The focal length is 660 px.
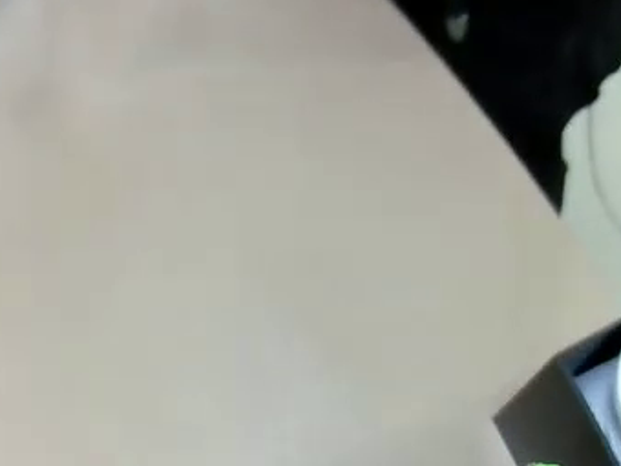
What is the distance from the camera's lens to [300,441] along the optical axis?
41.1cm

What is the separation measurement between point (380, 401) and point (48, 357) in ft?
0.78

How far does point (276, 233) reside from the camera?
1.580ft

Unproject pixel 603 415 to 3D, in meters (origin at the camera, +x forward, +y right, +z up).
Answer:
(0.300, 0.146, -0.087)

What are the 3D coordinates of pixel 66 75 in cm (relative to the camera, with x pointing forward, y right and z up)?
(57.0, -21.9, 14.7)

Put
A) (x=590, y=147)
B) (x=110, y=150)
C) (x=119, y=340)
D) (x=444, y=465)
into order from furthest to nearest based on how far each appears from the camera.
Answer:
(x=590, y=147) > (x=110, y=150) > (x=119, y=340) > (x=444, y=465)

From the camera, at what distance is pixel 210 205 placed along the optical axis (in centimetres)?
49.5

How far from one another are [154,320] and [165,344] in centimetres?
2.0

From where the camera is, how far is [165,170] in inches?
20.18

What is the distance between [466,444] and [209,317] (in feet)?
0.64

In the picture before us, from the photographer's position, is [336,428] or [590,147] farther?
[590,147]

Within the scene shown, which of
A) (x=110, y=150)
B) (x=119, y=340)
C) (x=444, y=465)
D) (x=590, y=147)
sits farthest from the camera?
(x=590, y=147)

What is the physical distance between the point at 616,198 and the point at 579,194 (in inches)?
3.73

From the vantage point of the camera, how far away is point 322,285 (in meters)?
0.46

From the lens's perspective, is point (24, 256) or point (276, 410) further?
point (24, 256)

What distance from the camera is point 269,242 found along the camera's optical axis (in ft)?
1.57

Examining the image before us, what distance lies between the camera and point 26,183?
0.52 m

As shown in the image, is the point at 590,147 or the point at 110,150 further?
the point at 590,147

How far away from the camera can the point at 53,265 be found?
481mm

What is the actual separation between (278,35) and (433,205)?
8.33 inches

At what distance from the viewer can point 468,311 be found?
0.45 m

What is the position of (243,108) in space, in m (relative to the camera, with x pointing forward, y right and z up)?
(0.536, -0.053, 0.102)

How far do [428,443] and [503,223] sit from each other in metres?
0.17
